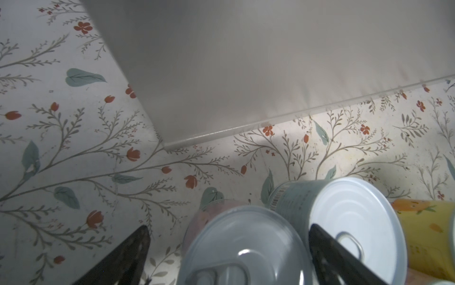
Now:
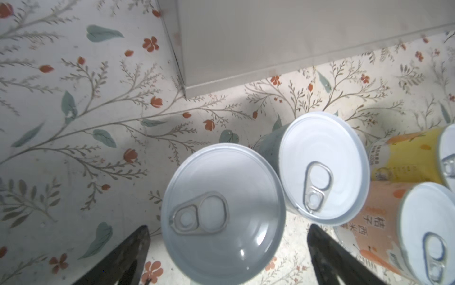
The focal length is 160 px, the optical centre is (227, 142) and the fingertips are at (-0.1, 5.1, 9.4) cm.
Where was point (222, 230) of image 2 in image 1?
out of view
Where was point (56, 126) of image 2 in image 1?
[12, 182]
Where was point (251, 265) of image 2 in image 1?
out of view
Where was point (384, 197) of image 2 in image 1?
out of view
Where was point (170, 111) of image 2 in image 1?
[147, 164]
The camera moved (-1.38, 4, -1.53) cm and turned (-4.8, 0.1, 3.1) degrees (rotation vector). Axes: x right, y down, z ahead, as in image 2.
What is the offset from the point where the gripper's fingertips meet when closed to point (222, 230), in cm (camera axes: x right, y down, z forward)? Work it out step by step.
Match in image 1: out of view, so can't triangulate
Depth ≈ 9.3 cm
Right of the camera ≈ -0.3 cm
Down from the camera ≈ 4.8 cm
Offset = (right, down, depth) - fingertips = (-0.3, 4.8, 9.3) - (-0.1, 5.1, 9.4) = (-0.2, -0.3, -0.1) cm
Would the fingertips close on that exact spot? yes
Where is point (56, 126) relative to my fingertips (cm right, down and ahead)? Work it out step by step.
Match in image 1: (12, 182)
Lens distortion: small
Without the rotation = (12, 182) rotated by (4.8, -0.1, -3.1) degrees = (18, 179)
Parallax in y = 179 - 126 = 53 px
Pixels from centre = 179 - 142 = 37 px
Depth = (focal length · move down - pixels from centre · move ahead) / parallax = (160 · 4 - 37 · (-1.53)) / 53 = (640 - (-56.61)) / 53 = 696.61 / 53 = 13.1 cm
Right of the camera = (x - centre x) · depth / focal length = (56 - 227) · 13.1 / 160 = -14.0 cm
Down from the camera = (y - centre y) · depth / focal length = (126 - 142) · 13.1 / 160 = -1.3 cm
Offset = (right, down, depth) - fingertips = (-14.0, -1.3, 13.1) - (-0.1, 5.1, 9.4) = (-13.9, -6.4, 3.7) cm
Would the fingertips close on that exact spot? no
